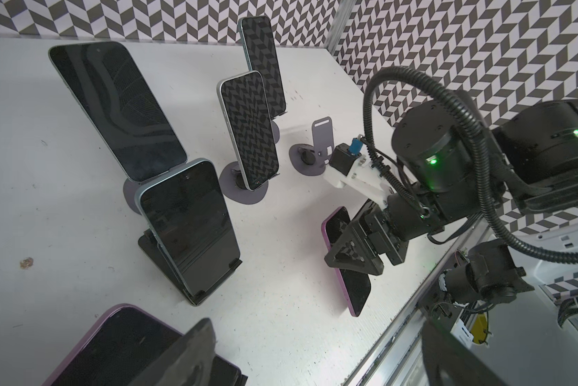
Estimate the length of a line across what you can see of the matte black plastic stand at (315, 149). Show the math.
True size: about 10.4 cm
Edges: (297, 170), (332, 132)
Size in pixels = sqrt((332 - 297)^2 + (170 - 132)^2) = 52 px
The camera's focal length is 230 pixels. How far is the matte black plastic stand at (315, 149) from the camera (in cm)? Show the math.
Distance from the camera = focal length * true size / size in pixels = 230 * 10.4 / 52 = 46.0 cm
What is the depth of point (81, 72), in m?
0.249
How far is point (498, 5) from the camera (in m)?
0.517
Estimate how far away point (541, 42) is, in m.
0.488
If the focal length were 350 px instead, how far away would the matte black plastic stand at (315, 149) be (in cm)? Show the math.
Distance from the camera = focal length * true size / size in pixels = 350 * 10.4 / 52 = 70.0 cm
